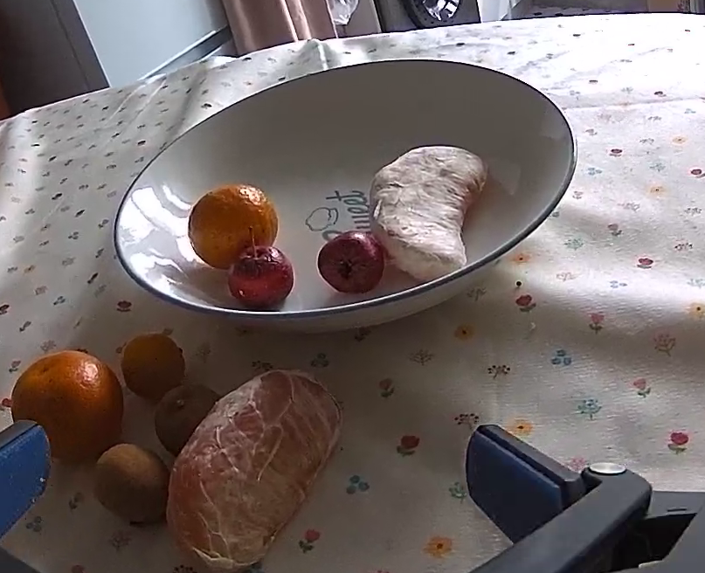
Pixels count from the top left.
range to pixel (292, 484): 190 millimeters
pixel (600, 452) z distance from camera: 188 millimeters
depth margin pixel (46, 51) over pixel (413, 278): 748 millimeters
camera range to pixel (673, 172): 286 millimeters
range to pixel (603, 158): 308 millimeters
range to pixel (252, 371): 245 millimeters
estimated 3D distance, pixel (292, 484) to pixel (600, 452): 96 millimeters
